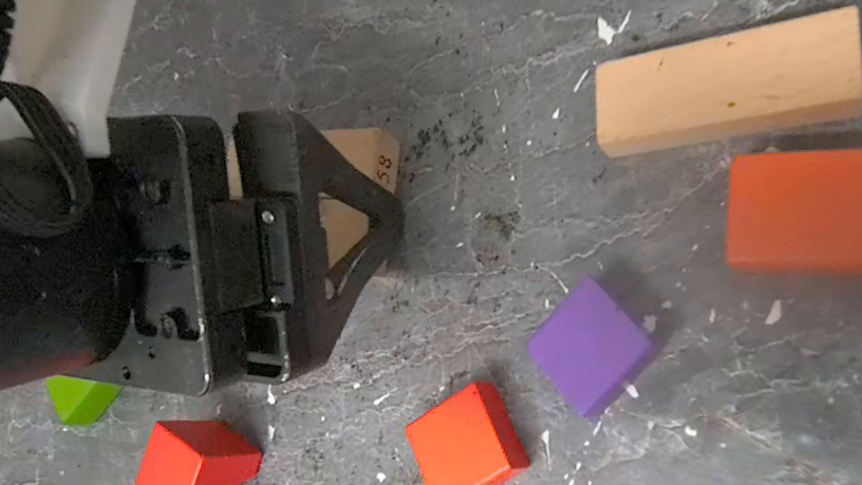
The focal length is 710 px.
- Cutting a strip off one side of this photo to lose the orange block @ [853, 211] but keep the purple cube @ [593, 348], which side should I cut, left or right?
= right
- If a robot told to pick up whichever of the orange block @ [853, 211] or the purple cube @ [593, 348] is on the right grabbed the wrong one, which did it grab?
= the purple cube
